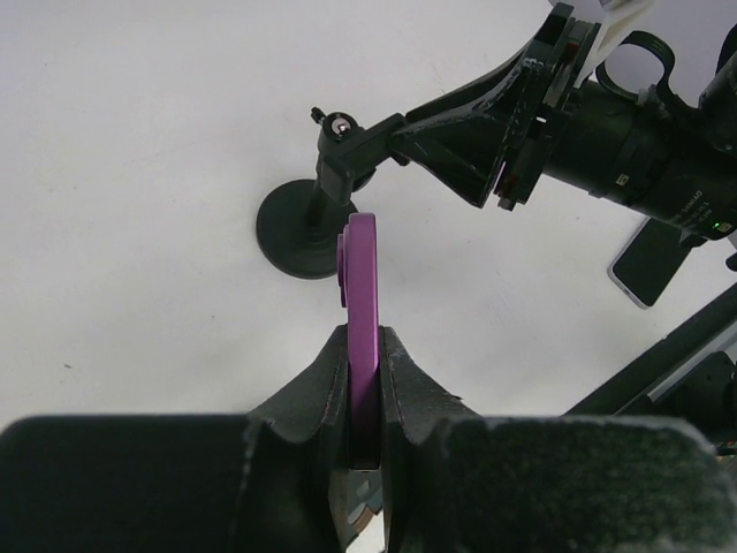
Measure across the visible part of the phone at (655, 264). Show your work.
Actual size ≈ 7.3 cm
Endpoints: (628, 243), (671, 277)
Size in pixels = sqrt((671 - 628)^2 + (277 - 243)^2) = 55 px
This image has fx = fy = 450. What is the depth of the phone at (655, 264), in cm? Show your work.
Distance = focal length * actual size / size in pixels = 450 * 7.3 / 55 = 59.7 cm
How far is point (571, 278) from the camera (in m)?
0.553
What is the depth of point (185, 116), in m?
0.490
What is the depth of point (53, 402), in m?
0.371
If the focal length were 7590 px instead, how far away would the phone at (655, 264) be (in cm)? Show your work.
Distance = focal length * actual size / size in pixels = 7590 * 7.3 / 55 = 1007.4 cm
